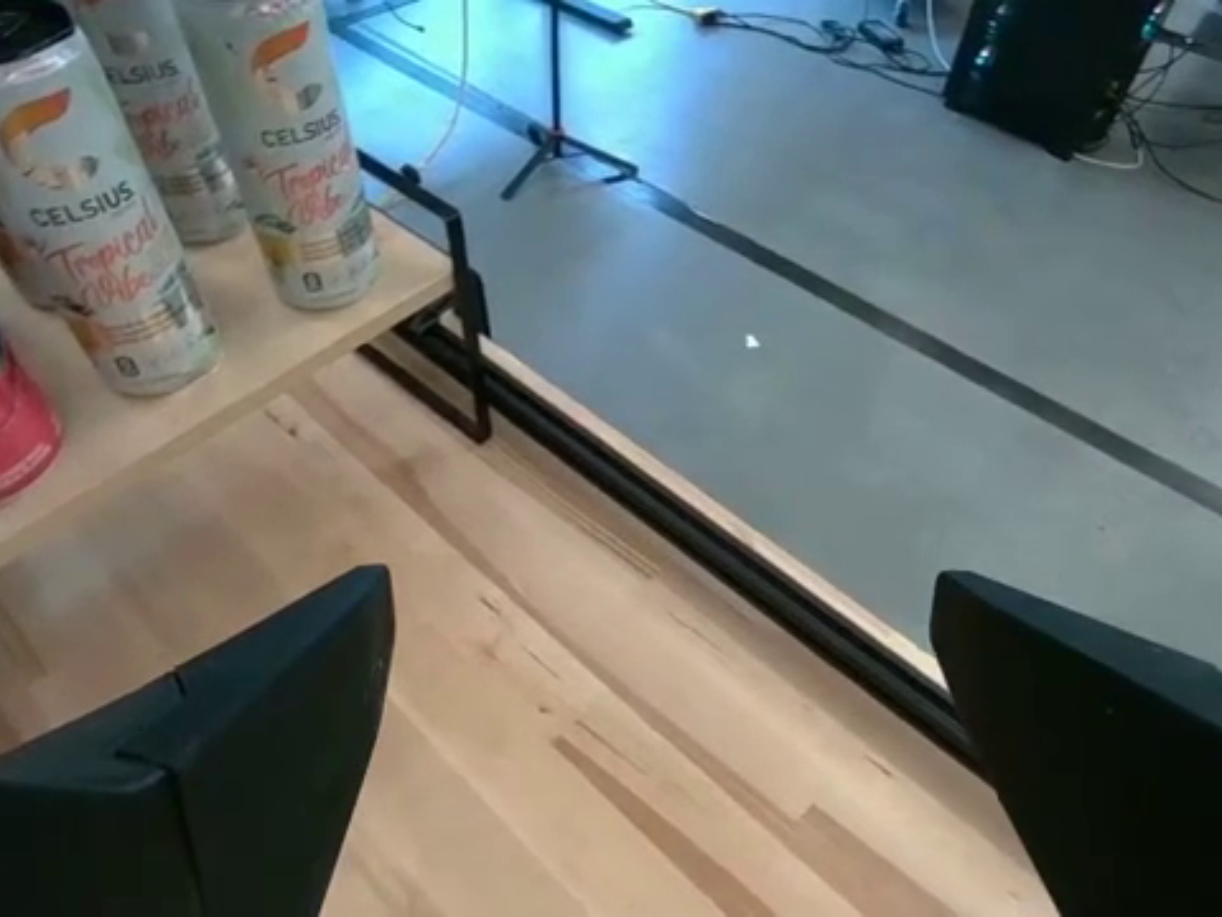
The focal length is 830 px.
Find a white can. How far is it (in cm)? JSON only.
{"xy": [260, 39], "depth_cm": 32.8}
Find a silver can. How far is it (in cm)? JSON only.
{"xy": [151, 39], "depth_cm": 37.3}
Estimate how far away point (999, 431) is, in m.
1.760
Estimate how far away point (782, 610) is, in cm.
47.8
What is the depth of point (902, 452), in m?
1.724
